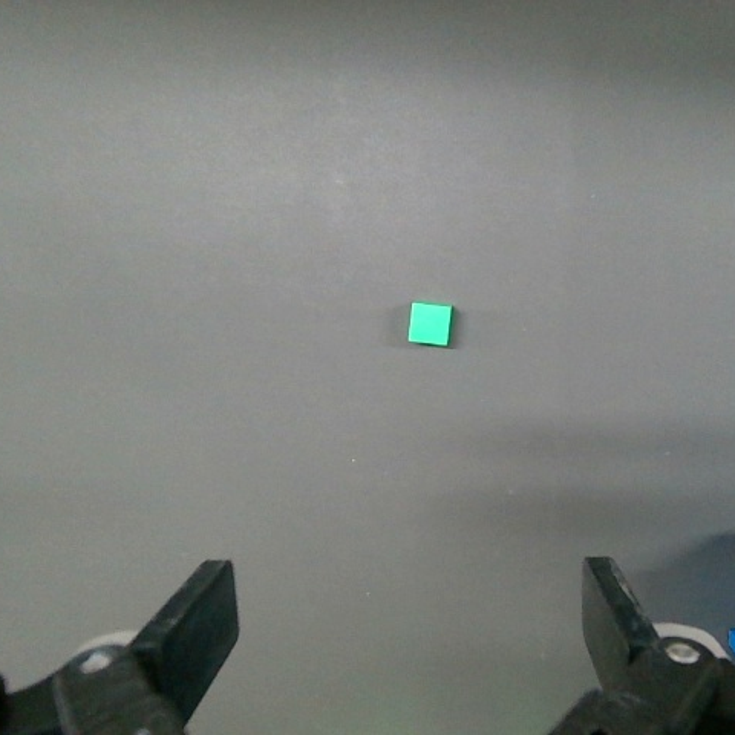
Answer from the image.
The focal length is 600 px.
Right now, the green cube at 431,322 is 400 millimetres from the gripper tips.
